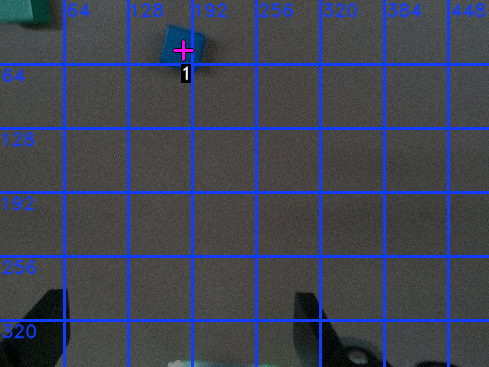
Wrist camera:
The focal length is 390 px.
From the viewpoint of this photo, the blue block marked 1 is 48 centimeters away.
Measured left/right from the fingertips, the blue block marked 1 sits 2 centimeters left.
